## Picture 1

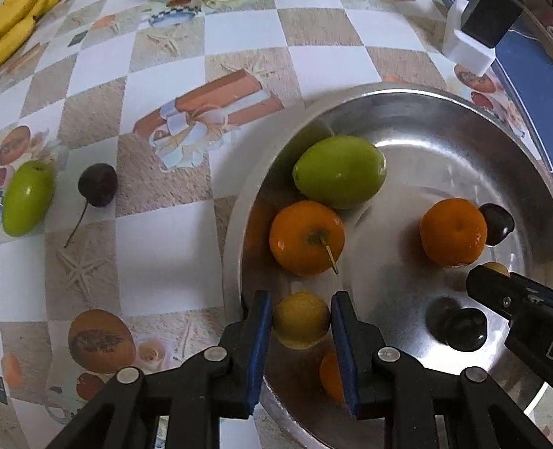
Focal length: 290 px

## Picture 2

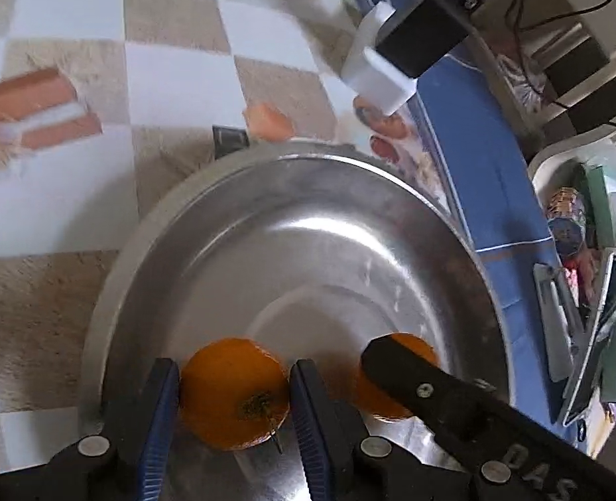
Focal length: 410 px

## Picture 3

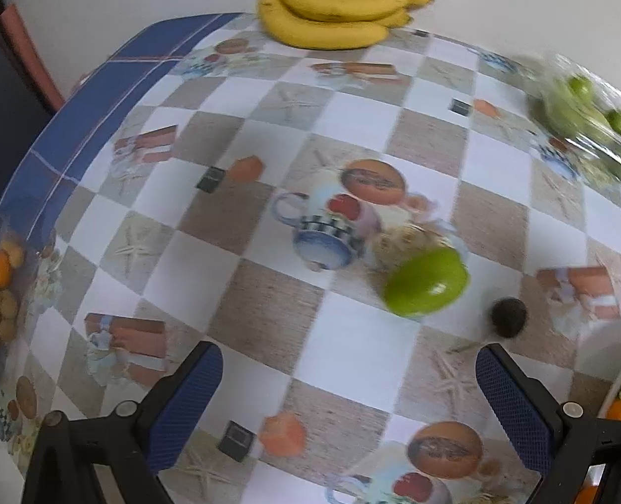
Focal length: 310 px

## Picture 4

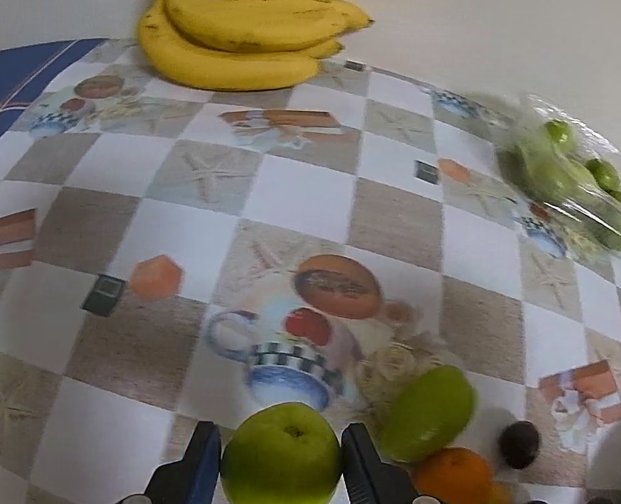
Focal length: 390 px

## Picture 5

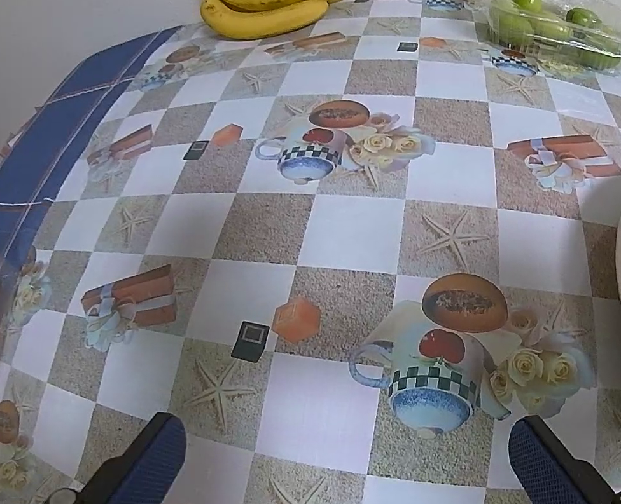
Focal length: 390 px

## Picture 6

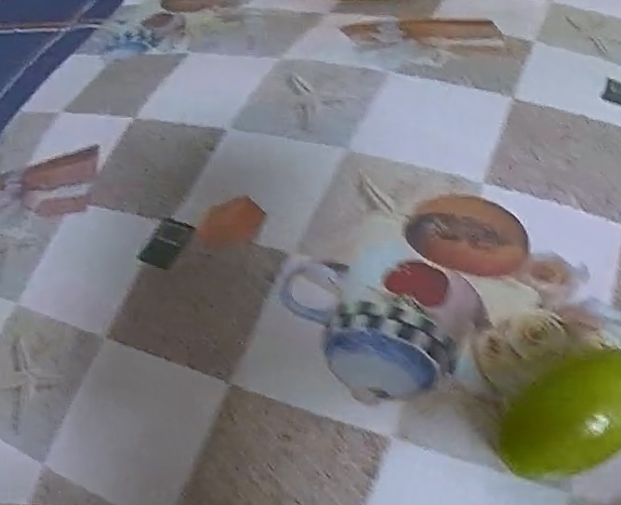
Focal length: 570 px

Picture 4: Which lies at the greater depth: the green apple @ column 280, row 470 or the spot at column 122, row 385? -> The spot at column 122, row 385
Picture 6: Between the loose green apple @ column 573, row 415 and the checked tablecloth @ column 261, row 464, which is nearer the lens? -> The loose green apple
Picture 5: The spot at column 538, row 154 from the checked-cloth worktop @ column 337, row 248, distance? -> Approximately 17.8 cm
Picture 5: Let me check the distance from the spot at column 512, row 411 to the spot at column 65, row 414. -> Approximately 30.9 cm
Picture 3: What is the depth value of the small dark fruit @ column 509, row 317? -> Approximately 16.0 cm
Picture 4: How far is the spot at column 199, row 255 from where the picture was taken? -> Approximately 21.9 cm
